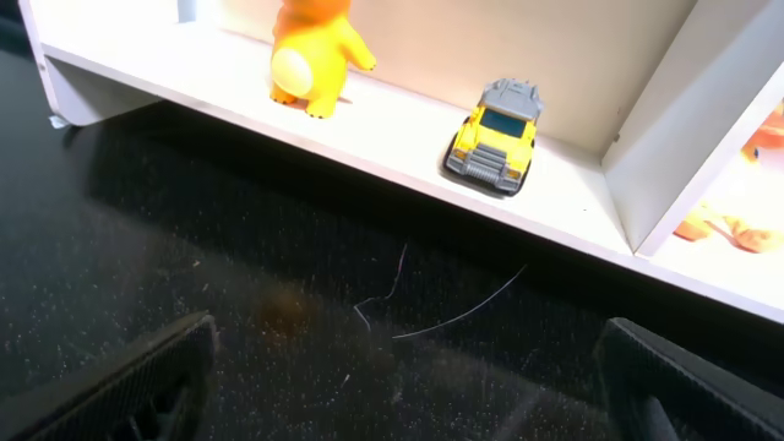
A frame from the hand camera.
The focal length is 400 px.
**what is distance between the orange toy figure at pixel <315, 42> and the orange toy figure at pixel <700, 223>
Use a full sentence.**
In the real scene, the orange toy figure at pixel <315, 42> and the orange toy figure at pixel <700, 223> are separated by 34.5 cm, point to point.

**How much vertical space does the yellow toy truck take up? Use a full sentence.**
The yellow toy truck stands 6.4 cm high.

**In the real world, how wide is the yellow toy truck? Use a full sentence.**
Side to side, the width of the yellow toy truck is about 5.3 cm.

